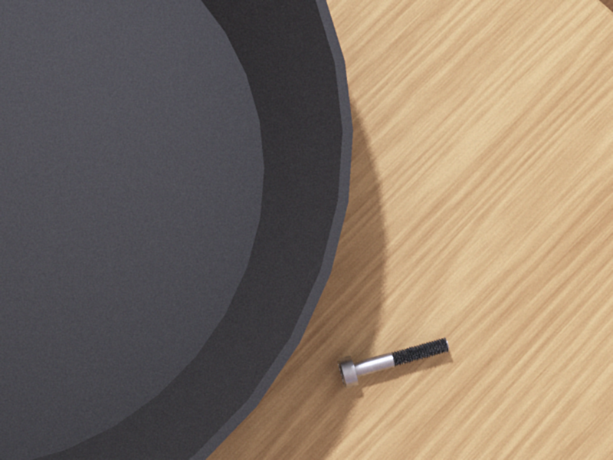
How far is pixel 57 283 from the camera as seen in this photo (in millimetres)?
345

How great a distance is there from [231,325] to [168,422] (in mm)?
35

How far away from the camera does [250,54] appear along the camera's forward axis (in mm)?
354

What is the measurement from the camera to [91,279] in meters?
0.345

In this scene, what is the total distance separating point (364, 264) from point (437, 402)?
0.049m

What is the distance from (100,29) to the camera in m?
0.362

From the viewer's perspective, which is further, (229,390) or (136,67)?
(136,67)

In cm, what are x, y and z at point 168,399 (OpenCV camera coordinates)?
(-4.2, 5.1, 33.1)

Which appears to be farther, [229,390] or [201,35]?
[201,35]

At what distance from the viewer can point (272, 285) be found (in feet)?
1.066

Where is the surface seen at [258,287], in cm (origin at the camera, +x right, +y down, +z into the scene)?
(-1.4, 1.7, 33.2)

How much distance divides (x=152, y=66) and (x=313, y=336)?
0.103 m

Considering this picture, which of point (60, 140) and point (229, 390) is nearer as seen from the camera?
point (229, 390)

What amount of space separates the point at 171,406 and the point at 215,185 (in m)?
0.072

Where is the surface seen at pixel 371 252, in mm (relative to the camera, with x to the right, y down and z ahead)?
(21, 7, 351)

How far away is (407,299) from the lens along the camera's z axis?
348mm

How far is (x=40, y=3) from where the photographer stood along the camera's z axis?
364mm

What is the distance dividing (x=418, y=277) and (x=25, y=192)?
12.8 centimetres

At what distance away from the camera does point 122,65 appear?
359mm

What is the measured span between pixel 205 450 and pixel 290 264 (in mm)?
60

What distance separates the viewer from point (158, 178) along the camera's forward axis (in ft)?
1.154
